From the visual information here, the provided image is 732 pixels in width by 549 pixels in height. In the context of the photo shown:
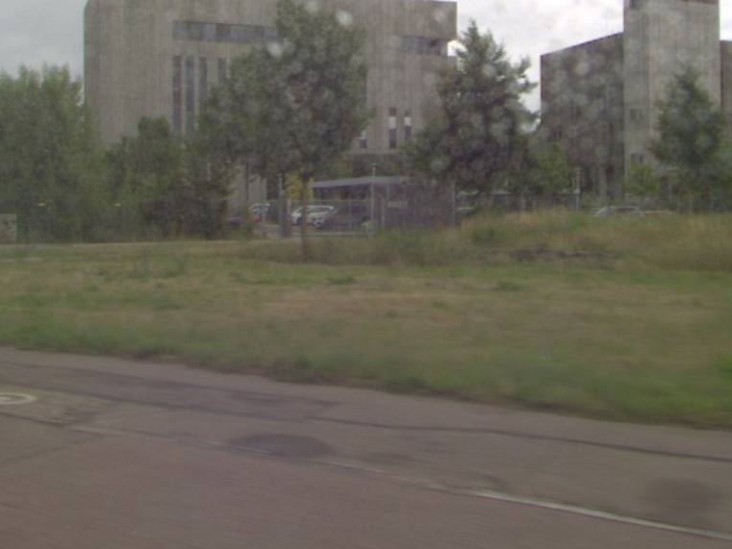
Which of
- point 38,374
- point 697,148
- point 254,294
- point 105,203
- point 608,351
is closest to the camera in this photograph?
point 38,374

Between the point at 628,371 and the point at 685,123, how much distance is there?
3832 cm

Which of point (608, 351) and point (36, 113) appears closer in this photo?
point (608, 351)

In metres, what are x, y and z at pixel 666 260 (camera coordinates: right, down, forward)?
(6.61, -0.31, 20.94)

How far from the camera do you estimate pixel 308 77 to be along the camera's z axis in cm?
2466

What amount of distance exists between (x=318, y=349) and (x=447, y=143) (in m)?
32.5

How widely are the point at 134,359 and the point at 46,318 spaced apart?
326 centimetres

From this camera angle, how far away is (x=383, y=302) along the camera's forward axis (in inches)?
531

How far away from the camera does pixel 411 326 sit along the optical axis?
439 inches

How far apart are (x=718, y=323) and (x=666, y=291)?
430 centimetres

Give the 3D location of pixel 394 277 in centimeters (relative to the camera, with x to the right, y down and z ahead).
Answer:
(57, 4, 1923)

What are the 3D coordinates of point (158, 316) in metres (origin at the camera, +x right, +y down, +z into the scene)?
(-2.48, 0.48, 11.31)

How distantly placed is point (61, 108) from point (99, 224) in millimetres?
6435

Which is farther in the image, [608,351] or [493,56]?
[493,56]

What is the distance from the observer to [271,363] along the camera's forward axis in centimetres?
791

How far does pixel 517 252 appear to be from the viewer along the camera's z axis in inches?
900

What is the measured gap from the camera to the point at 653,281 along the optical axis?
18302 mm

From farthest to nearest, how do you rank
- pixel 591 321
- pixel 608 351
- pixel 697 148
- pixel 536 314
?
pixel 697 148, pixel 536 314, pixel 591 321, pixel 608 351

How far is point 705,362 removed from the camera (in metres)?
8.58

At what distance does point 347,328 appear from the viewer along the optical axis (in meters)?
10.6

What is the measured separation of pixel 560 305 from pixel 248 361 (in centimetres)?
654

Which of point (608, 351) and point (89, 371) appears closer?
point (89, 371)

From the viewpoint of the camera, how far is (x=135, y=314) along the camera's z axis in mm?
11493
